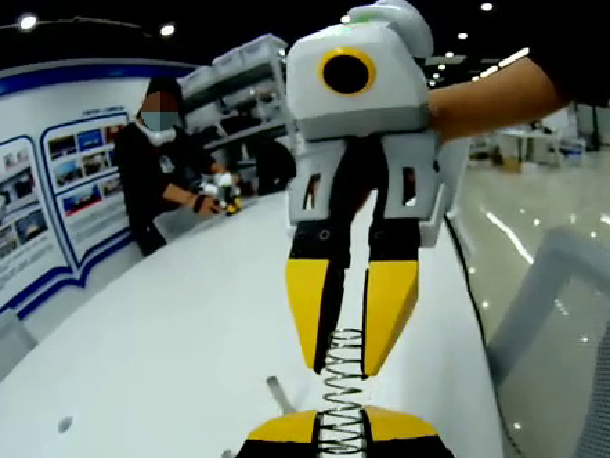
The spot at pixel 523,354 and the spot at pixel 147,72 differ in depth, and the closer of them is the spot at pixel 523,354.
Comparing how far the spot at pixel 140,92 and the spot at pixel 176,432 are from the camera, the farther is the spot at pixel 140,92.
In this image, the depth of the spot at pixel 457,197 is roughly 3.1ft.
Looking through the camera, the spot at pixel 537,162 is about 13.6ft away.
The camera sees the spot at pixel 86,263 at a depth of 5.9ft.
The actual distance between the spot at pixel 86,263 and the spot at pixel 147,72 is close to 6.7ft.
